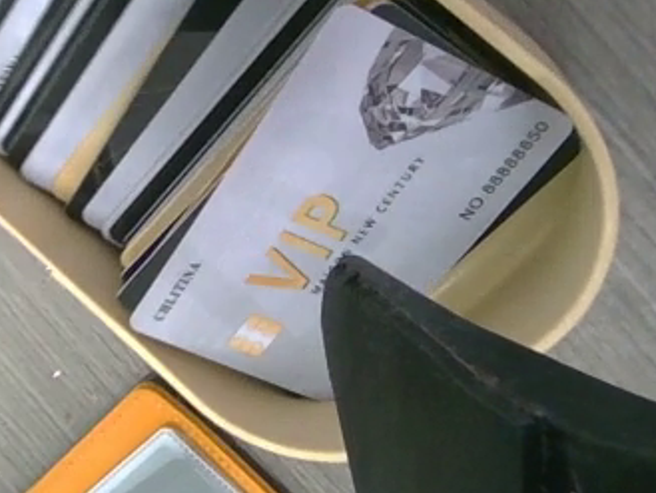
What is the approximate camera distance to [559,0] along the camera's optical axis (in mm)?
196

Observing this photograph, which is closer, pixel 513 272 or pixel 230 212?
pixel 230 212

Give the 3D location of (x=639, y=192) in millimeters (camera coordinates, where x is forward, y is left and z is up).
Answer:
(209, -66, 13)

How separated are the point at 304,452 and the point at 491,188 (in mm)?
68

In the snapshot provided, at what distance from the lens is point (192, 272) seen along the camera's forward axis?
182 mm

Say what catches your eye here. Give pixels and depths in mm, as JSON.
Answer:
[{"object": "grey VIP card", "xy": [361, 178], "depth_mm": 175}]

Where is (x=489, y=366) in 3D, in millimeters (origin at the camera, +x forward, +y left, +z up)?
(101, -17, -13)

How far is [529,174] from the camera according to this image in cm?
18.1

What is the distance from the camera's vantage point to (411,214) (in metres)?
0.182

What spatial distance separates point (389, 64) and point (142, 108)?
0.188 ft

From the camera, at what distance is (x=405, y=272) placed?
7.51 inches

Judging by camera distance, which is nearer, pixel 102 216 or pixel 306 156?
pixel 306 156

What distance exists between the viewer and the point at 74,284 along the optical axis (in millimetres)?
188

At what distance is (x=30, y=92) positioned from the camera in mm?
189

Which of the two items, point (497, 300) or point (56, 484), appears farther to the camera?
point (56, 484)

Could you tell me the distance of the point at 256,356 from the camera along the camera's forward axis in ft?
0.652

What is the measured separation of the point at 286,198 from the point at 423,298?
5.6cm

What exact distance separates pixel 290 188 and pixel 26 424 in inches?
5.49
